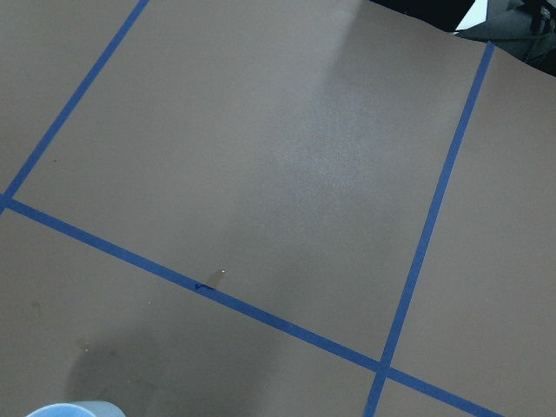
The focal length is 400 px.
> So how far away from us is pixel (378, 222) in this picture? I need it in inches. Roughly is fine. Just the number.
16
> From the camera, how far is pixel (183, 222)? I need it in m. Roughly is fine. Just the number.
0.40
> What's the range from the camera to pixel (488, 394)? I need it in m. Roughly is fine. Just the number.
0.37
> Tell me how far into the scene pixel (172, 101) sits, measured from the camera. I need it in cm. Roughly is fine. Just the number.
44
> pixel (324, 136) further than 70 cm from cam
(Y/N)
N
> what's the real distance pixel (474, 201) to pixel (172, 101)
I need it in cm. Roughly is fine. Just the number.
34
